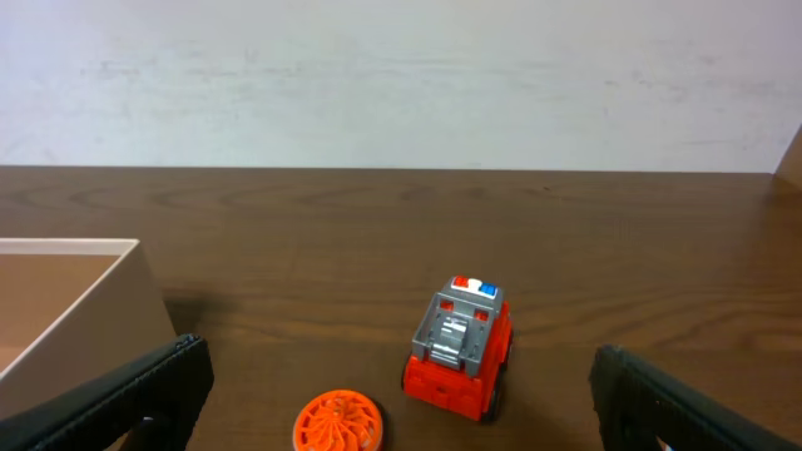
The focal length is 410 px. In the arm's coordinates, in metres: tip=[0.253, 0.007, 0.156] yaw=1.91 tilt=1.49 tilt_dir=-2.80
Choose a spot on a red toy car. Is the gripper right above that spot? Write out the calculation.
Red toy car: pixel (455, 367)
Spot straight below the gripper: below the picture
Error right in the picture ≈ 0.027 m
Error up in the picture ≈ 0.094 m
Picture right, in the arm's axes = (cos(yaw), sin(yaw)) = (cos(1.91), sin(1.91)) = (-0.333, 0.943)
Picture up, in the arm's axes = (-sin(yaw), cos(yaw)) = (-0.943, -0.333)
Move = error right × picture right + error up × picture up = 0.027 × (-0.333, 0.943) + 0.094 × (-0.943, -0.333) = (-0.098, -0.006) m
Goal = tip + move = (0.253, 0.007) + (-0.098, -0.006) = (0.155, 0.001) m
Distance to move = √((-0.098)² + (-0.006)²) = 0.098 m
Lined up (within 0.02 m)? 0.098 ≥ 0.02, so no
